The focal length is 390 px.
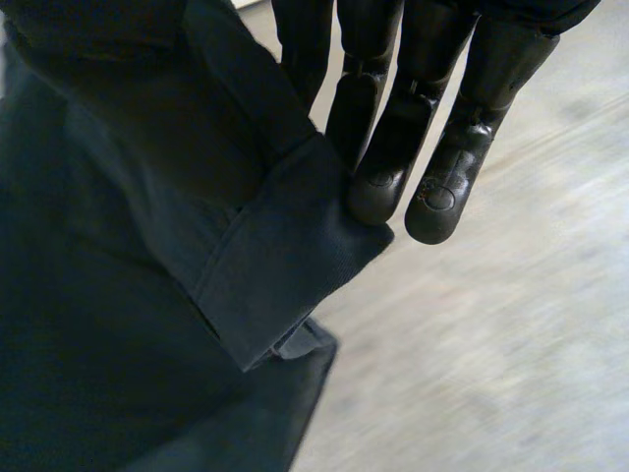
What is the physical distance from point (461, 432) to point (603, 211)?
1.483 feet

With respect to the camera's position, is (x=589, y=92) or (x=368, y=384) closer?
(x=368, y=384)

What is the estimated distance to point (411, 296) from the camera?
0.613 metres

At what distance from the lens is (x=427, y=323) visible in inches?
23.57

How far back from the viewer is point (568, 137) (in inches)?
28.38

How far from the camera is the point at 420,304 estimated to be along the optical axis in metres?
0.609

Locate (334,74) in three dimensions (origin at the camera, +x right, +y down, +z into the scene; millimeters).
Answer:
(51, -341, 831)

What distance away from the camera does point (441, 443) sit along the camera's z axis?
0.539 meters

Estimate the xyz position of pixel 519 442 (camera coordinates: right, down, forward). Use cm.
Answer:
(29.3, 29.5, 53.9)

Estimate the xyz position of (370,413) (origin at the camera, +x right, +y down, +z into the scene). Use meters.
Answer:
(0.085, 0.259, 0.553)

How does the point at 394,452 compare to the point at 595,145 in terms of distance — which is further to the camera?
the point at 595,145

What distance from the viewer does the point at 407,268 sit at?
629mm

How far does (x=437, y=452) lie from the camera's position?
21.06 inches

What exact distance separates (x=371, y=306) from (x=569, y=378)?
12.12 inches

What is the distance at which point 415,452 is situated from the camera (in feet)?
1.756

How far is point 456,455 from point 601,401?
0.760 ft

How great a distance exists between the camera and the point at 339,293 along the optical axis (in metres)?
0.615

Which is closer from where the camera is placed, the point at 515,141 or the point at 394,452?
the point at 394,452

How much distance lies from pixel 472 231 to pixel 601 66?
483mm

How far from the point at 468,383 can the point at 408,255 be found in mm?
211

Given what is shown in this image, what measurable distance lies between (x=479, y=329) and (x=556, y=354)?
119 mm
